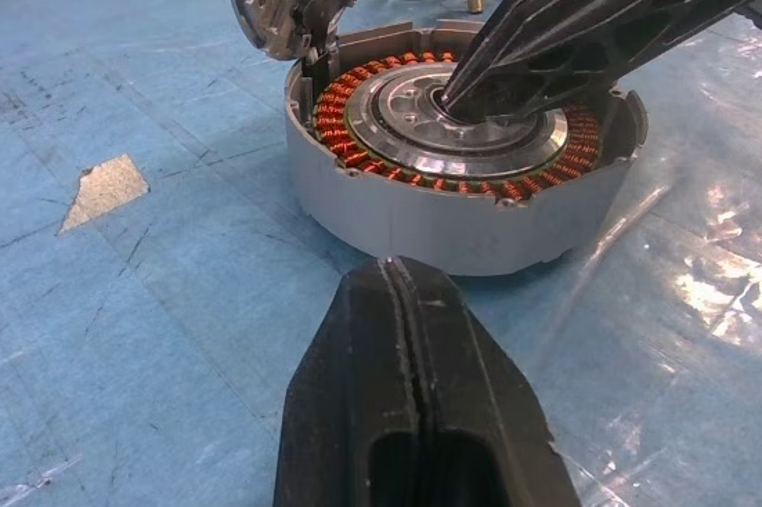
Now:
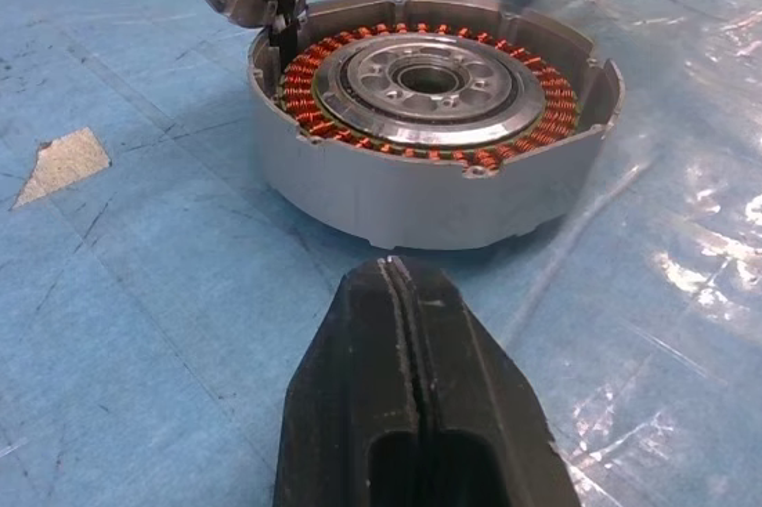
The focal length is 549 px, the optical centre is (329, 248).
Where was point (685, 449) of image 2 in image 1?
[712, 470]
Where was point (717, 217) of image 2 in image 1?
[738, 240]
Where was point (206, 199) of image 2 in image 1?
[242, 224]
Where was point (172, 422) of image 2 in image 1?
[218, 440]
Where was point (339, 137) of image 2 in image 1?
[373, 168]
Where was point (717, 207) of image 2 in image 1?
[738, 230]
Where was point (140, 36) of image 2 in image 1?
[172, 64]
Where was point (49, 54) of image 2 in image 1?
[86, 82]
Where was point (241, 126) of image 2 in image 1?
[272, 152]
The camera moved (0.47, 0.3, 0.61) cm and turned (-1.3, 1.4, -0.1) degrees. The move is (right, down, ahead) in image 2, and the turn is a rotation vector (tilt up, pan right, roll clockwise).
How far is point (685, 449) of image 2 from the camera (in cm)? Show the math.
Same point in image 1: (712, 470)
Lens distortion: small
Corrected for the turn = (712, 470) rotated by (1.3, -1.4, 0.1) degrees = (689, 453)
Disparity in x = 689 - 685 = 4 px, too small to triangulate
Depth ≈ 10.2 cm
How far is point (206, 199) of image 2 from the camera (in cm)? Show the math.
Same point in image 1: (242, 224)
Lens distortion: small
Corrected for the turn = (242, 224) rotated by (1.3, -1.4, 0.1) degrees = (228, 211)
Disparity in x = 228 - 206 = 22 px
Pixels from centre = 228 - 329 = -101 px
Depth = (focal length · move right - pixels from centre · move ahead) / disparity = (549 · 0.47 - (-101) · 0.61) / 22 = (258.03 - (-61.61)) / 22 = 319.64 / 22 = 14.5 cm
